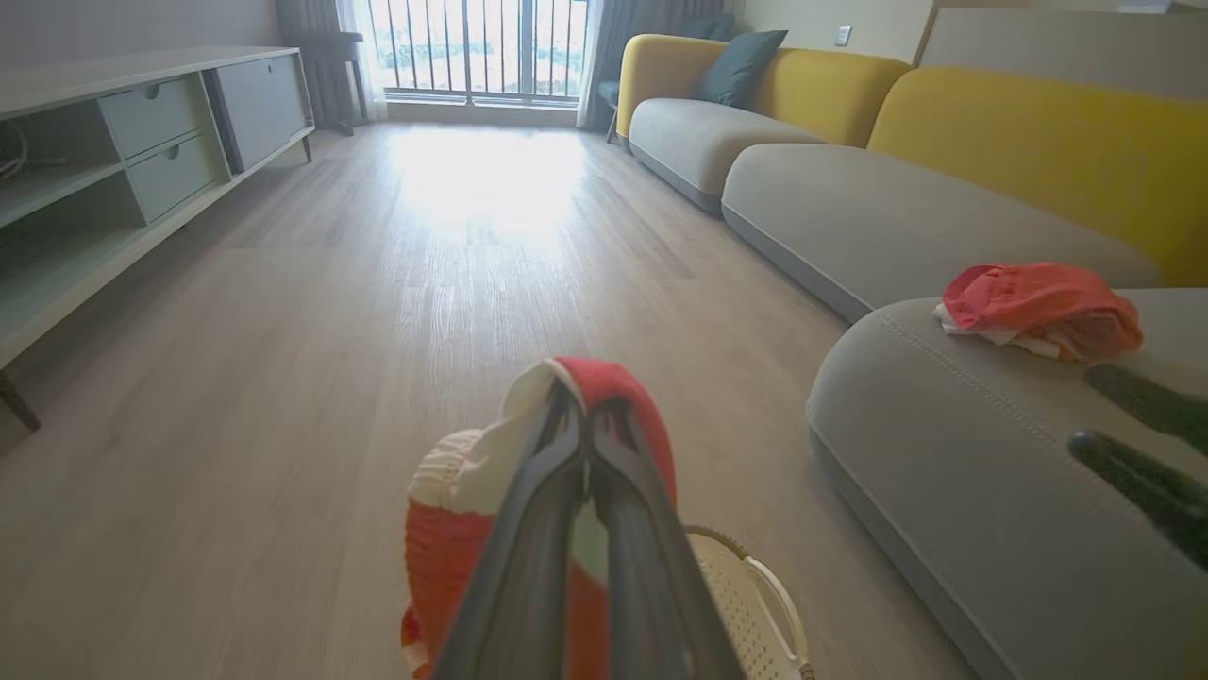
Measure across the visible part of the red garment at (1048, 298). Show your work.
Actual size ≈ 8.8 cm
Opposite edges: (1037, 338), (1059, 264)
Size in the image = √((1059 - 1037)² + (338 - 264)²) = 77 px
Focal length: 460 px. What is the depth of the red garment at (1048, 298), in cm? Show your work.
Depth = focal length · actual size / size in the image = 460 · 8.8 / 77 = 52.6 cm
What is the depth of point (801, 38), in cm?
263.9
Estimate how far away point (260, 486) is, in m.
0.738
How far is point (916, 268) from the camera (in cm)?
102.5
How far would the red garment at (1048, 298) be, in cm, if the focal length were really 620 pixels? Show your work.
Depth = focal length · actual size / size in the image = 620 · 8.8 / 77 = 70.9 cm
